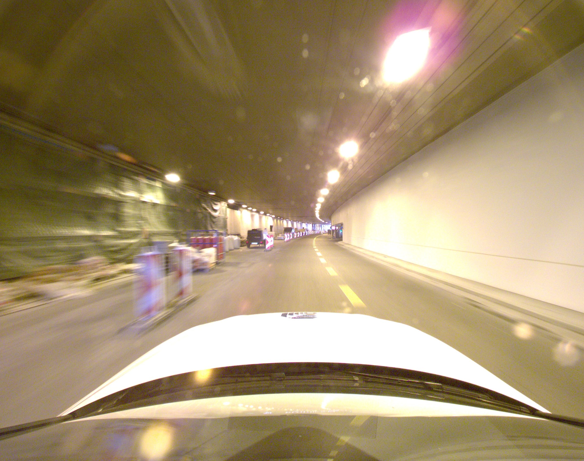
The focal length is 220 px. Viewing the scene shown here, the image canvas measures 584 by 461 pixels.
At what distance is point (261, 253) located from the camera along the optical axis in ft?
49.8

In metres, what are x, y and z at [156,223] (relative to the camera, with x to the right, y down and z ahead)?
(-7.09, -0.27, 11.07)

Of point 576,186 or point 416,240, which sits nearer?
point 576,186

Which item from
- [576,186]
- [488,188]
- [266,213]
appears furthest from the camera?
[266,213]

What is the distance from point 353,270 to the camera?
8.23m

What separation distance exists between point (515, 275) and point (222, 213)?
62.3 feet

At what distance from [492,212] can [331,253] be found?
940cm

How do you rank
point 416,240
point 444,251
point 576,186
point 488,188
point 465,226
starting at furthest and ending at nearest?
point 416,240
point 444,251
point 465,226
point 488,188
point 576,186

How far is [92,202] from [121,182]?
1.53 metres

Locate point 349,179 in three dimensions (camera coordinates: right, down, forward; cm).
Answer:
(306, -287, 1262)

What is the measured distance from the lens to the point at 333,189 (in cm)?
1490

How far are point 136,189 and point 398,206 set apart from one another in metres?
11.8

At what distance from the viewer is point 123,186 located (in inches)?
355

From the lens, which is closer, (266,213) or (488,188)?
(488,188)

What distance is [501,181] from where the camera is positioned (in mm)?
4955

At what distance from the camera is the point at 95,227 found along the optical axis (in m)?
7.78

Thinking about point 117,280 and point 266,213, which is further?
point 266,213

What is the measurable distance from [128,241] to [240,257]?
530 centimetres

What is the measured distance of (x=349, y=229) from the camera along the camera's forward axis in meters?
21.3

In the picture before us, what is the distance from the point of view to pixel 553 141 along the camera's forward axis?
3.91m

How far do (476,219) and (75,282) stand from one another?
10625mm

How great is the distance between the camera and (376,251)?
1318cm

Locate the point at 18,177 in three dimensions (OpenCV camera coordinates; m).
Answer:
(-7.07, -1.31, 5.57)
